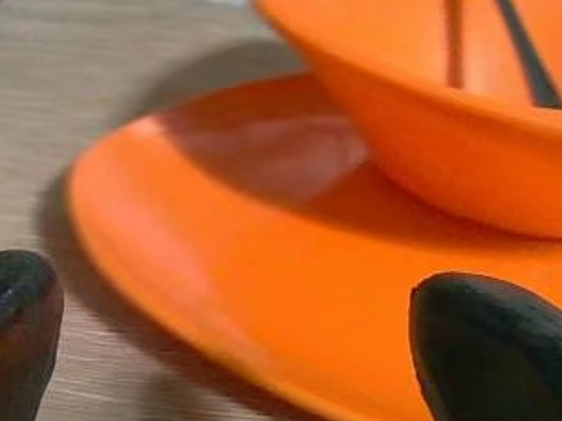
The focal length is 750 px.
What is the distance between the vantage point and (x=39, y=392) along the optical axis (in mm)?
93

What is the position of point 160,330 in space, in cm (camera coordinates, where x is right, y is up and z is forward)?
(-2.9, -2.9, 17.4)

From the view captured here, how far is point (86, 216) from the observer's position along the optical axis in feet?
0.622

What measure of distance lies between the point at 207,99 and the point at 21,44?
138mm

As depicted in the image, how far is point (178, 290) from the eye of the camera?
0.179m

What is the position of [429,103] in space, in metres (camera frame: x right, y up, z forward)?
(0.033, 0.024, 0.176)

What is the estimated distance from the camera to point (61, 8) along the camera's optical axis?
1.368 ft

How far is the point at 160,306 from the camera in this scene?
16.6 cm

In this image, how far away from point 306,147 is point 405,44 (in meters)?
0.075

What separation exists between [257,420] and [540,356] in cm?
8.9

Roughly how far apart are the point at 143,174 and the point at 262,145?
0.051 m

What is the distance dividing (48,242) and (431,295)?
0.133m

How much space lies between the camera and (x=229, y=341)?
0.538 feet

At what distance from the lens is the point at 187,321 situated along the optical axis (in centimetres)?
16.5

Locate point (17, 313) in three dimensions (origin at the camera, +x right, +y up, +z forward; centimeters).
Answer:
(-3.0, -1.2, 8.1)

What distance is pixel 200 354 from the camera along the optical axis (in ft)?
0.553

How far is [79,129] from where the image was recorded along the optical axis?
0.911 feet
